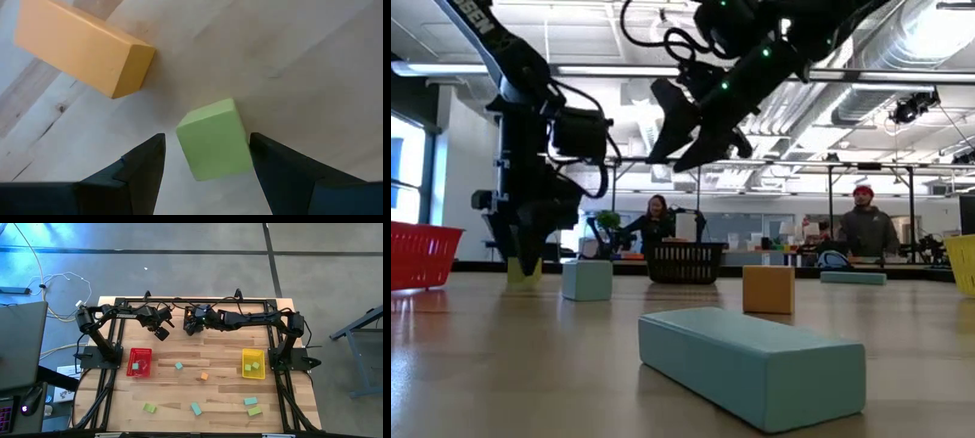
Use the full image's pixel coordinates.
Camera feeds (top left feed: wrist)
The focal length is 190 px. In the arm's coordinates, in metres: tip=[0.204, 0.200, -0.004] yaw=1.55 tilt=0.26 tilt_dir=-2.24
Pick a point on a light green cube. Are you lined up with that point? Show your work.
Light green cube: at (213, 140)
Where the gripper would land: (210, 143)
Error right in the image ~ 0.004 m
Error up in the image ~ 0.009 m
Image right, in the arm's axes = (cos(yaw), sin(yaw)) = (cos(1.55), sin(1.55)) = (0.021, 1.000)
Image up, in the arm's axes = (-sin(yaw), cos(yaw)) = (-1.000, 0.021)
Move = error right * image right + error up * image up = 0.004 * (0.021, 1.000) + 0.009 * (-1.000, 0.021) = (-0.009, 0.004) m
Goal = tip + move = (0.204, 0.200) + (-0.009, 0.004) = (0.195, 0.204) m
Length of the move = sqrt((-0.009)**2 + 0.004**2) = 0.010 m
Lined up (within 0.02 m)? 0.010 < 0.02, so yes
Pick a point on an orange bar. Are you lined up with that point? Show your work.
Orange bar: at (84, 44)
Where the gripper would land: (210, 143)
Error right in the image ~ -0.058 m
Error up in the image ~ 0.053 m
Image right, in the arm's axes = (cos(yaw), sin(yaw)) = (cos(1.55), sin(1.55)) = (0.021, 1.000)
Image up, in the arm's axes = (-sin(yaw), cos(yaw)) = (-1.000, 0.021)
Move = error right * image right + error up * image up = -0.058 * (0.021, 1.000) + 0.053 * (-1.000, 0.021) = (-0.054, -0.057) m
Goal = tip + move = (0.204, 0.200) + (-0.054, -0.057) = (0.150, 0.143) m
Length of the move = sqrt((-0.054)**2 + (-0.057)**2) = 0.079 m
Lined up (within 0.02 m)? 0.079 >= 0.02, so no
